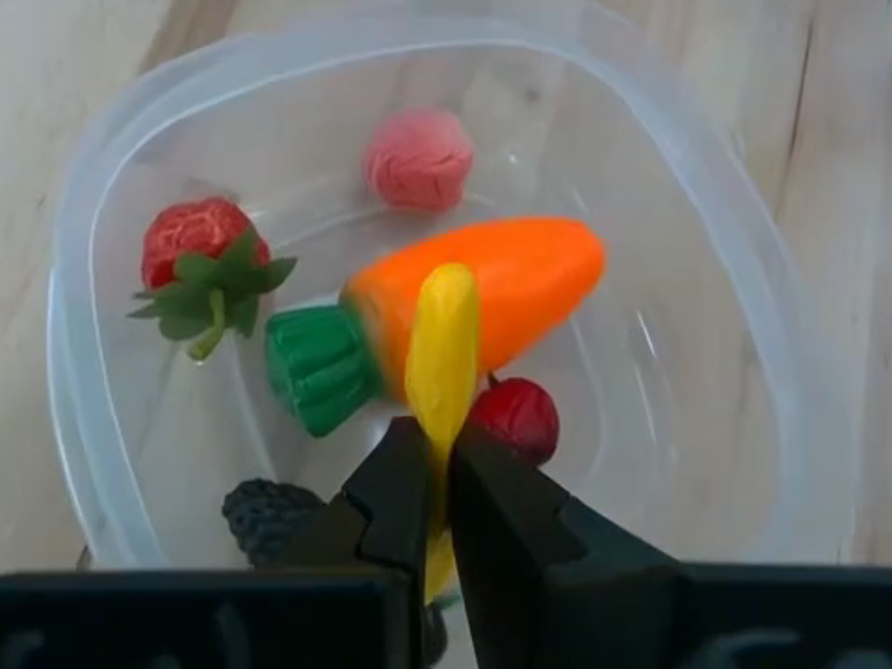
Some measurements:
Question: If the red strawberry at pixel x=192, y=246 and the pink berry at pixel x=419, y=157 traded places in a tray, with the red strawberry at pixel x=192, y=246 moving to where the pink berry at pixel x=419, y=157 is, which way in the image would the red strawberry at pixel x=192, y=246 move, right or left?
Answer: right

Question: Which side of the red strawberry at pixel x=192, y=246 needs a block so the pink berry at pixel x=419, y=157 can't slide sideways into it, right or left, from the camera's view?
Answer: right

